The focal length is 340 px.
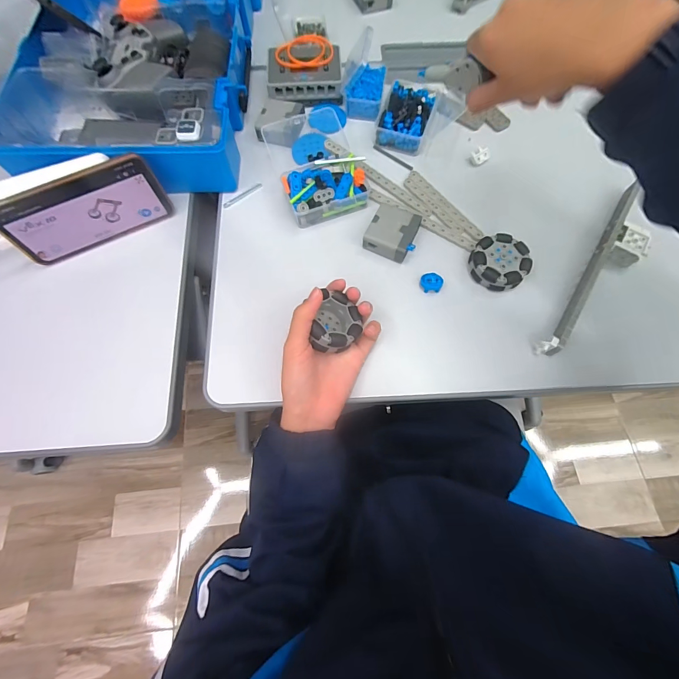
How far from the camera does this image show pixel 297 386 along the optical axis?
30.1 centimetres

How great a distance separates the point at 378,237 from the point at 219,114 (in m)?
0.224

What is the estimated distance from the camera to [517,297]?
0.385m

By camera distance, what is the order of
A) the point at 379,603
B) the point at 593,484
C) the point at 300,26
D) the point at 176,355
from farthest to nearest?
the point at 593,484, the point at 300,26, the point at 176,355, the point at 379,603

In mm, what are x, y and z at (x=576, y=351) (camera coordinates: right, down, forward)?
(269, 14, 386)

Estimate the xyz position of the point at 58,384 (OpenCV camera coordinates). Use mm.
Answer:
(-661, 106, 802)

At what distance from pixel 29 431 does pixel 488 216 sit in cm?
103.4

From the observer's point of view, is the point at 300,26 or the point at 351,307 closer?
the point at 351,307

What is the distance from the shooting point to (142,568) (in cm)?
82.7

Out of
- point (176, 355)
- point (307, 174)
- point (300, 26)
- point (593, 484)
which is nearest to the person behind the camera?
point (176, 355)

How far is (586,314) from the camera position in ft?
1.281

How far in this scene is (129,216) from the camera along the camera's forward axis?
391 mm

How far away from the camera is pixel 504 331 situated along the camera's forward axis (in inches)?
15.37

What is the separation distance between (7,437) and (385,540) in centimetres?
90.9

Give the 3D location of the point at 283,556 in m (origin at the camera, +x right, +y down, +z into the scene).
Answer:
(-0.052, 0.201, 0.317)

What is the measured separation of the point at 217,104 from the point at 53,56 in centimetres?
24.7

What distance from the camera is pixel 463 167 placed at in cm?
44.1

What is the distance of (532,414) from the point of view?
2.794ft

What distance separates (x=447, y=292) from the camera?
38.6 cm

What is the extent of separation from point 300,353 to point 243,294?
0.134 m

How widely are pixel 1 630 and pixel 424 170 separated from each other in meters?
1.281

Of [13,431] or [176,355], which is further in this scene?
[13,431]
